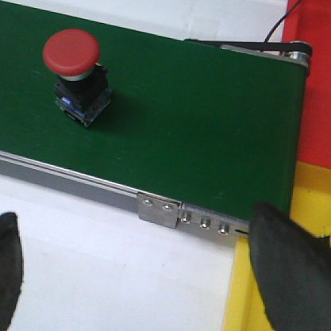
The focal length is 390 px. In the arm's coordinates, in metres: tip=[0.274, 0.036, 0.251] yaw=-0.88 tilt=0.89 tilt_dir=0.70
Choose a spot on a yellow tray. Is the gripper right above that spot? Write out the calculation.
Yellow tray: pixel (238, 293)
Spot straight below the gripper: (145, 316)
Offset right in the picture ≈ 0.071 m
Offset up in the picture ≈ 0.012 m
Picture right, in the arm's axes = (cos(yaw), sin(yaw)) = (cos(-0.88), sin(-0.88)) = (0.637, -0.771)
Picture up, in the arm's axes = (-sin(yaw), cos(yaw)) = (0.771, 0.637)
Move = offset right · picture right + offset up · picture up = 0.071 · (0.637, -0.771) + 0.012 · (0.771, 0.637) = (0.054, -0.047) m
Goal = tip + move = (0.274, 0.036) + (0.054, -0.047) = (0.328, -0.011) m
Distance to move = √(0.054² + (-0.047)²) = 0.072 m
Lined up (within 0.02 m)? 0.072 ≥ 0.02, so no
